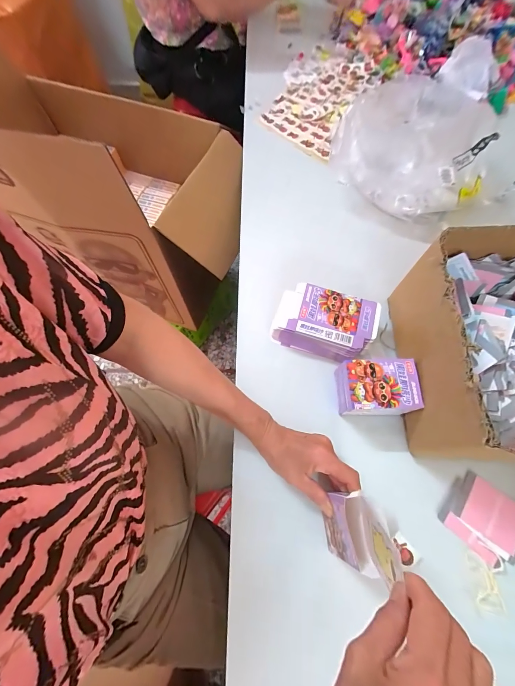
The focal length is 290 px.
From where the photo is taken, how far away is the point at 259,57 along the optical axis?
809mm

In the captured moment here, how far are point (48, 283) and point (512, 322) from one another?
548 millimetres

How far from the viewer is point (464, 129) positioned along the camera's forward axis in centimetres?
54.8

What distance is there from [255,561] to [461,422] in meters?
0.304

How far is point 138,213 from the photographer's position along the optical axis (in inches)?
21.52

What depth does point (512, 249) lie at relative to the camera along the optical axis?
0.397m

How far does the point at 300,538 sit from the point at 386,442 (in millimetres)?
174

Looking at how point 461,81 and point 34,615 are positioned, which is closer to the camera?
point 34,615

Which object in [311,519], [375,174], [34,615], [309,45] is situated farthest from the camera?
[309,45]

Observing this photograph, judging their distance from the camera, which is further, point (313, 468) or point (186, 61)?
point (186, 61)

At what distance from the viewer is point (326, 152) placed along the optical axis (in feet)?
2.090

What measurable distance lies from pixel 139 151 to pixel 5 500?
93.5cm

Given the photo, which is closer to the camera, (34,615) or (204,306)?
(34,615)

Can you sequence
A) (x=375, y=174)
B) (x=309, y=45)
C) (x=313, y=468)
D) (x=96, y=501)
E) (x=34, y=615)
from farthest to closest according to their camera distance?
(x=309, y=45)
(x=375, y=174)
(x=313, y=468)
(x=96, y=501)
(x=34, y=615)

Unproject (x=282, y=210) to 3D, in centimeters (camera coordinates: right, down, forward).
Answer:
(5.6, -29.8, 66.4)

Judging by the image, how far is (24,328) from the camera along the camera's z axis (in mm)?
210

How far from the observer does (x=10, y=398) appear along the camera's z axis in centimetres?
18.9

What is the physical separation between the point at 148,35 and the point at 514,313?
1.132 metres

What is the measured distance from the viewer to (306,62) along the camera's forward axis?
2.530ft

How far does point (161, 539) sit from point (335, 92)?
0.949 metres

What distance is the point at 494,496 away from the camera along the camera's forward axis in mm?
390

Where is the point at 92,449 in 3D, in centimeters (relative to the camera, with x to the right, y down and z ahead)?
(-13.2, 8.5, 23.4)

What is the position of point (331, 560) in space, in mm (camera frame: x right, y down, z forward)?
(92, 270, 365)
